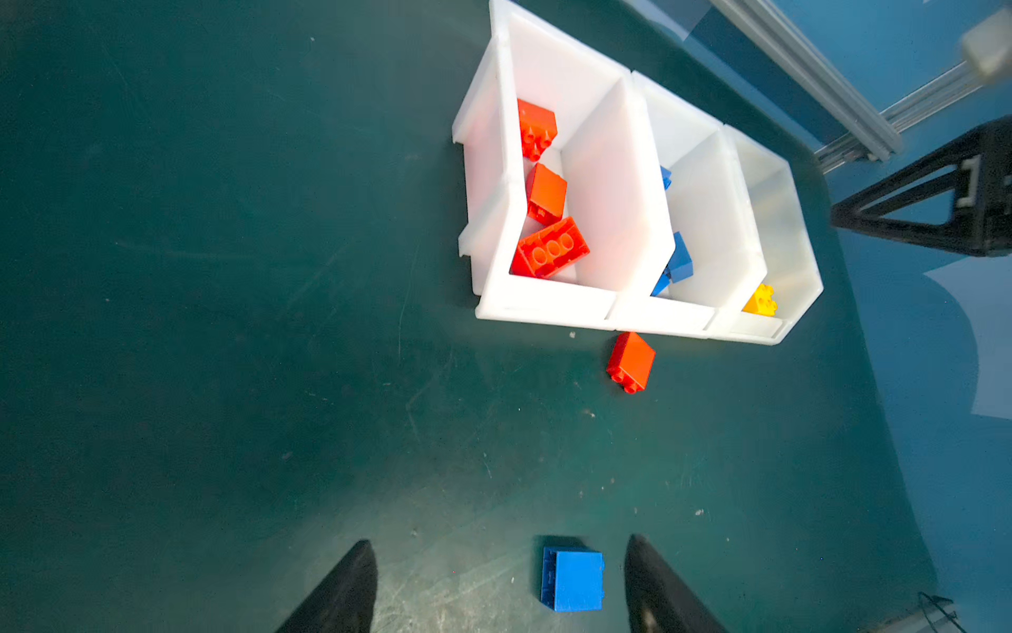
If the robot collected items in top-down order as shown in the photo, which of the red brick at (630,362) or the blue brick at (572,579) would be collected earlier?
the red brick
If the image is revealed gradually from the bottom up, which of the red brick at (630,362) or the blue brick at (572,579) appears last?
the red brick
